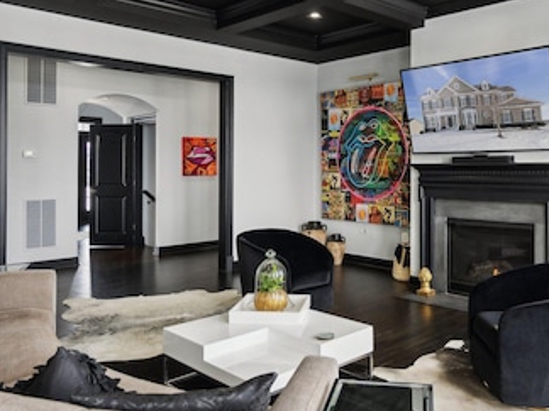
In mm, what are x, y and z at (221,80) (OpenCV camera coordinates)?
(-646, -1567, 6725)

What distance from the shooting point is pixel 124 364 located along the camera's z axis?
12.1ft

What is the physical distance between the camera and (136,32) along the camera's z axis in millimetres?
5937

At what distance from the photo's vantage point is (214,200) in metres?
8.95

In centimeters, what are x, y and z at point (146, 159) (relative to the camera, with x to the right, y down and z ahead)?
(-213, -79, 934)

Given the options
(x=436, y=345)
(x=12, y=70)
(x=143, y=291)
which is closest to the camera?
(x=436, y=345)

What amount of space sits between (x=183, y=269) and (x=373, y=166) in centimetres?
275

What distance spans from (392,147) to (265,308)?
3825 millimetres

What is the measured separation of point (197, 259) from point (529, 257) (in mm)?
4567

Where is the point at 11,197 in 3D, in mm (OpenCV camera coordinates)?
(-3309, -124, 7204)

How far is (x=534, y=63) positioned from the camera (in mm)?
4522

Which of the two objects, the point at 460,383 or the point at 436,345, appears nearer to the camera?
the point at 460,383

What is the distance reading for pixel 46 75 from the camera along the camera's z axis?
7.32m

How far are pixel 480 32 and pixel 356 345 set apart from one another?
11.6 feet

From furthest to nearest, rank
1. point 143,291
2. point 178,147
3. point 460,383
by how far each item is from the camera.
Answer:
point 178,147, point 143,291, point 460,383

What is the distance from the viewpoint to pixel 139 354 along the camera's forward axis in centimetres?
387

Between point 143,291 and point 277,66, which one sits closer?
point 143,291

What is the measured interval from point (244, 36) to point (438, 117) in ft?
8.06

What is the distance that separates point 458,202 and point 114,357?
3.49 meters

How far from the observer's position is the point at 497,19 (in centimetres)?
487

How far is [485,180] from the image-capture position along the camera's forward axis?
5.00 meters

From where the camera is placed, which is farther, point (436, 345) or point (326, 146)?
point (326, 146)

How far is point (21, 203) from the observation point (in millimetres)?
7290
